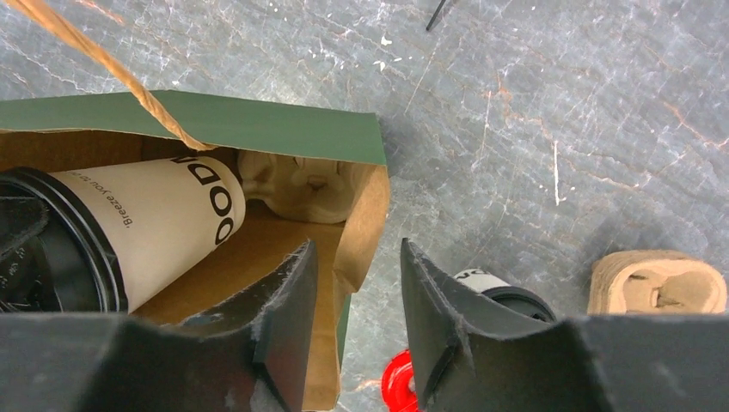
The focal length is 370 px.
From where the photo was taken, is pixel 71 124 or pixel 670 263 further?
pixel 670 263

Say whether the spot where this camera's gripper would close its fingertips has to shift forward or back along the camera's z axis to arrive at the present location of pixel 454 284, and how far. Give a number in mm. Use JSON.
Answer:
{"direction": "back", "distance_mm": 50}

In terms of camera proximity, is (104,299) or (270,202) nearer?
(104,299)

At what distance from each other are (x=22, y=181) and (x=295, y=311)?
0.141m

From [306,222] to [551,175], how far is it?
0.266m

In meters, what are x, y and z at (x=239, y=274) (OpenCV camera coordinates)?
(-0.087, 0.047, 0.262)

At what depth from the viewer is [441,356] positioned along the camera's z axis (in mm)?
70

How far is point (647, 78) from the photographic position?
385 millimetres

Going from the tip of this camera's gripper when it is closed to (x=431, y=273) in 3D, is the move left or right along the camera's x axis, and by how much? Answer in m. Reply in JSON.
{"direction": "right", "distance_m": 0.022}

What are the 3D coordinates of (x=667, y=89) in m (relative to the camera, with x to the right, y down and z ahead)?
(0.320, -0.124, 0.386)

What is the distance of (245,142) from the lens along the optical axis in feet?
0.543

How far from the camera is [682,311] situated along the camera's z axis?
360 millimetres

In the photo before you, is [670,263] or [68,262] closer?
[68,262]

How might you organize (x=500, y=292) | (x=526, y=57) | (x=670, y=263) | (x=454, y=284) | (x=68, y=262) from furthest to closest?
(x=526, y=57) → (x=670, y=263) → (x=500, y=292) → (x=68, y=262) → (x=454, y=284)

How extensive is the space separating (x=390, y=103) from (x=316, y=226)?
0.153m

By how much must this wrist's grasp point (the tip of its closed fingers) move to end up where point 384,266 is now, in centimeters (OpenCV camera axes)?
(2.6, 5.0, 26.7)

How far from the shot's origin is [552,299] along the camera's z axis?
1.373 ft

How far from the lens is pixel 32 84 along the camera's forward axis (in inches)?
15.74

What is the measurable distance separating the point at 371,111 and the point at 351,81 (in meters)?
0.038

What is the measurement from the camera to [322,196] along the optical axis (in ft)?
1.176

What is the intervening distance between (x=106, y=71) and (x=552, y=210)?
0.507 metres

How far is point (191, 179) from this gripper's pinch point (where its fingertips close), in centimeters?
12.6

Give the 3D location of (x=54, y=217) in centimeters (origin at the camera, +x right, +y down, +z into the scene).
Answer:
(-12.5, 0.4, 15.0)

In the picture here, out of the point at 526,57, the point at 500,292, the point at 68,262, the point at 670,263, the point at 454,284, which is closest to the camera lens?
the point at 454,284

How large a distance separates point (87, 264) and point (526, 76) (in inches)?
15.90

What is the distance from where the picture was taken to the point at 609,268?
35.3 cm

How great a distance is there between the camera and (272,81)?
0.394 metres
